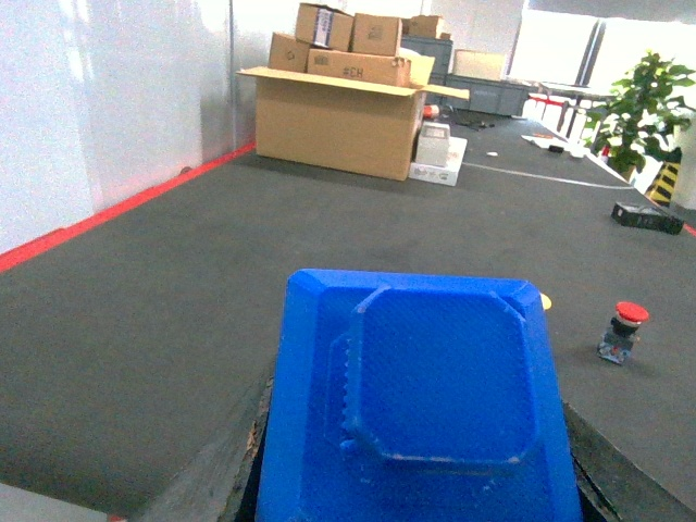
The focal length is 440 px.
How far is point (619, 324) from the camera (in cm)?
57.7
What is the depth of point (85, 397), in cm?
45.3
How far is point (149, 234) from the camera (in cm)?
80.7
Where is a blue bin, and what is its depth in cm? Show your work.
Position in the image: (417, 410)
Edge pixels: (273, 395), (558, 395)
Size in pixels = 558 − 273 = 285 px
Actual size ≈ 4.5 cm
Distance = focal length × actual size / size in pixels = 440 × 4.5 / 285 = 6.9 cm
